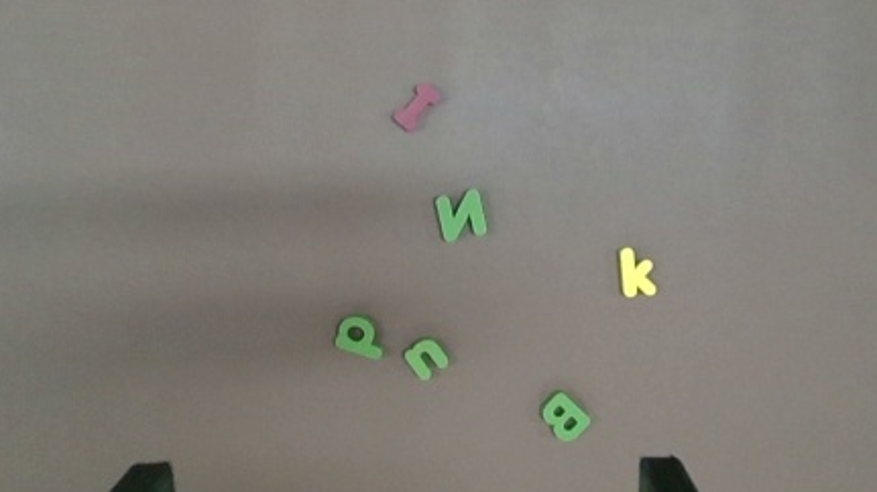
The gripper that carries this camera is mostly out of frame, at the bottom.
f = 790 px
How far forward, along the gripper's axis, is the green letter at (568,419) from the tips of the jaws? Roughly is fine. Roughly 35 centimetres ahead of the tips.
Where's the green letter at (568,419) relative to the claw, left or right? That's right.
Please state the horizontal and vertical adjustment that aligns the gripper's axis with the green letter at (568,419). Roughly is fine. Go 9 centimetres to the right and 14 centimetres down.
